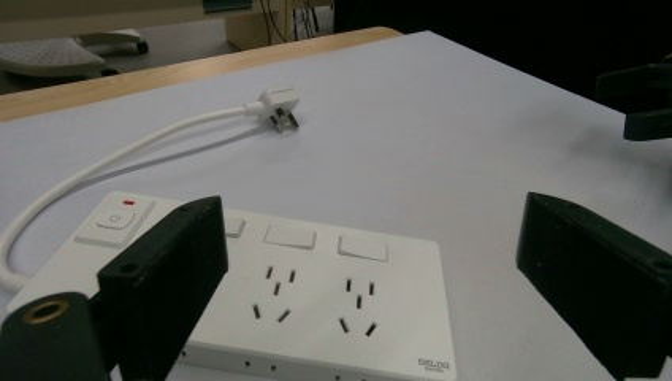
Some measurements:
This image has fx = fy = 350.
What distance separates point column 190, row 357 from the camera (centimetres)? 16.6
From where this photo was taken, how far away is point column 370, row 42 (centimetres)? 56.7
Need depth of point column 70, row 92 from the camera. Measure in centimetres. 37.0
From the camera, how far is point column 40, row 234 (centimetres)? 21.7
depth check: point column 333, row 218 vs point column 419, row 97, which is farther point column 419, row 97
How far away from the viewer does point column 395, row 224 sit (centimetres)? 25.7
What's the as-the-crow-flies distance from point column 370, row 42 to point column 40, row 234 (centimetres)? 50.6
